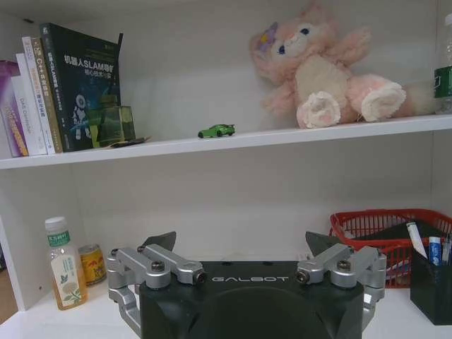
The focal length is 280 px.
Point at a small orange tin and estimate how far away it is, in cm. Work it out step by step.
Location: (92, 263)
Edges: (88, 245), (97, 282)
Apparent size = sqrt((97 - 88)^2 + (282 - 245)^2) = 38 px
Actual size: about 9.7 cm
Depth = focal length * actual size / apparent size = 280 * 9.7 / 38 = 71.5 cm
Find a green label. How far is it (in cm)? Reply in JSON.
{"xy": [59, 239], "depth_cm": 59.9}
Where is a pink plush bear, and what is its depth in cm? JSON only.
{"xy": [326, 71], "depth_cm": 55.4}
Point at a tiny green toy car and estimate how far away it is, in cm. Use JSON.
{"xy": [217, 131], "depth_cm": 54.2}
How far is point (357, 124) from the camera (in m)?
0.479
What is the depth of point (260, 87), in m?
0.683
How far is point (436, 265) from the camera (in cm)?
45.0
